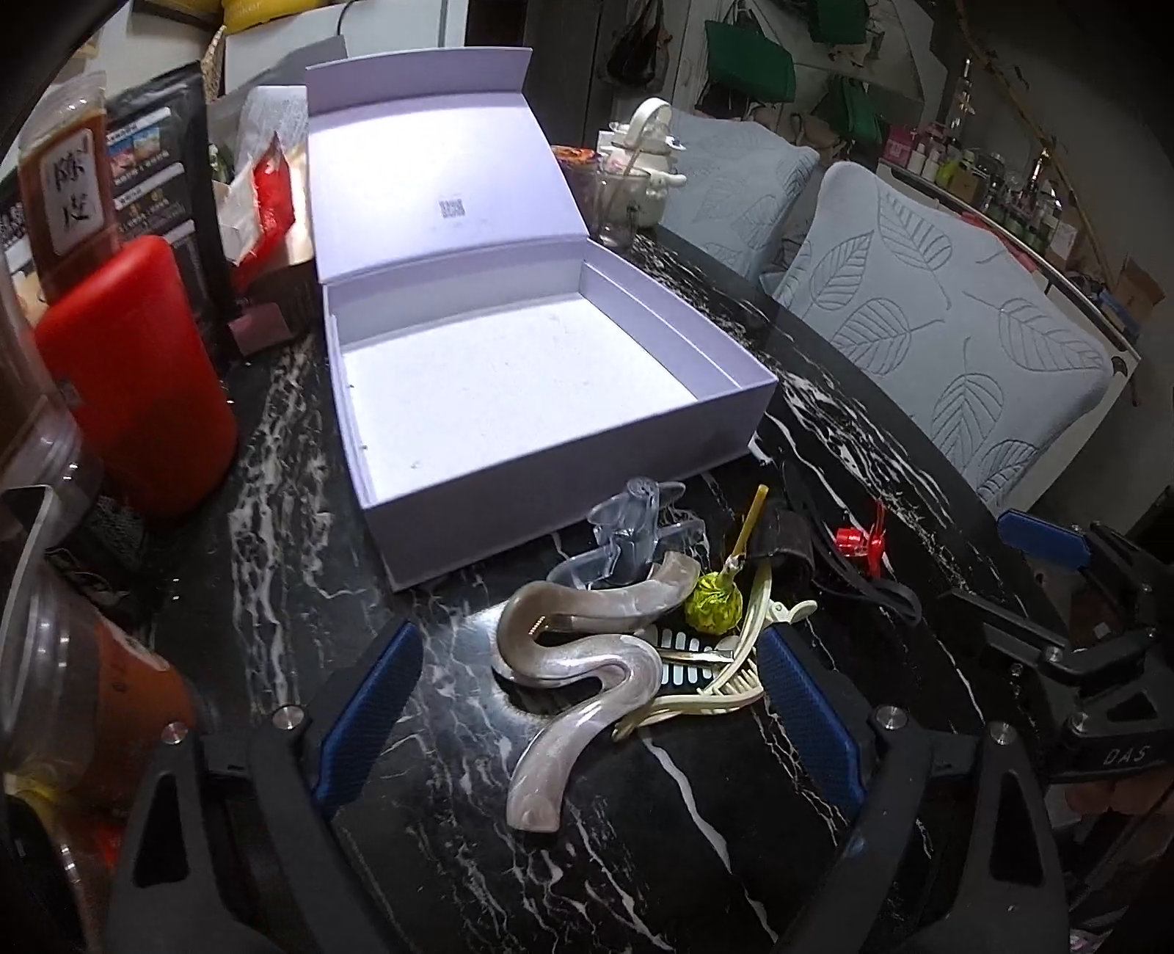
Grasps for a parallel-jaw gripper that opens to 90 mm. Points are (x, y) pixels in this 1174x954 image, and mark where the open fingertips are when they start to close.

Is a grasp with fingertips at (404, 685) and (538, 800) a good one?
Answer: No

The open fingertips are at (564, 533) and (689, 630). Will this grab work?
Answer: Yes

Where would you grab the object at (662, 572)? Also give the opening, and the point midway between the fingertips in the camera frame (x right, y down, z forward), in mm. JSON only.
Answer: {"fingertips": [[530, 564], [686, 654]], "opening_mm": 76, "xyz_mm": [9, 46, 181]}

